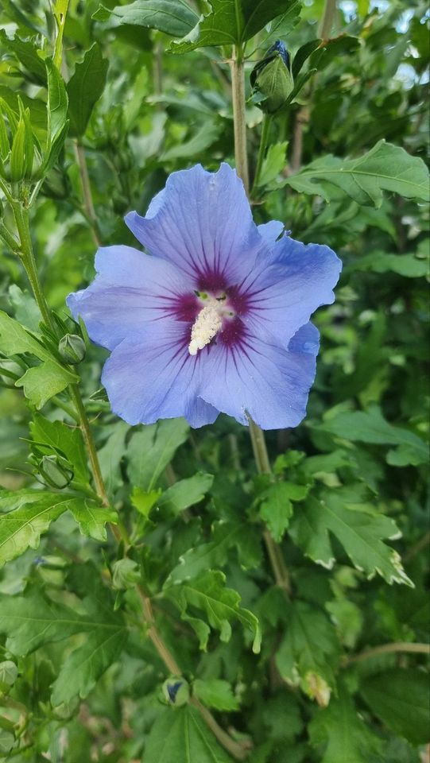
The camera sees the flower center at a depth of 13.1 inches.
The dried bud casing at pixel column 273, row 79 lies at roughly 12.6 inches from the camera.
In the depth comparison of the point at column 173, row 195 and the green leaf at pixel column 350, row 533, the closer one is the point at column 173, row 195.
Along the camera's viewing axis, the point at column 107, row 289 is 12.5 inches out.
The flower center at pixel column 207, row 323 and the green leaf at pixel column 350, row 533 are 4.5 inches apart.
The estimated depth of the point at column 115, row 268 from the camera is 12.5 inches.
